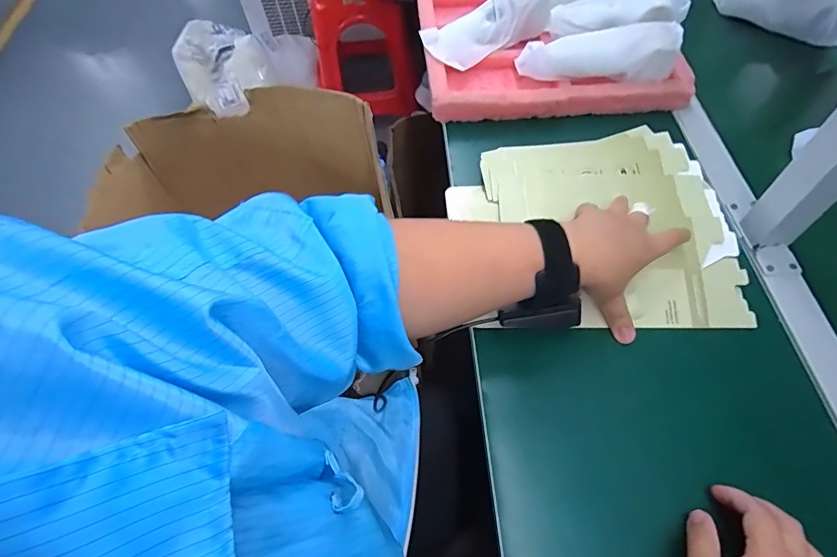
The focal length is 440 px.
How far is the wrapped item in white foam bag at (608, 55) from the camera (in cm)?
55.0
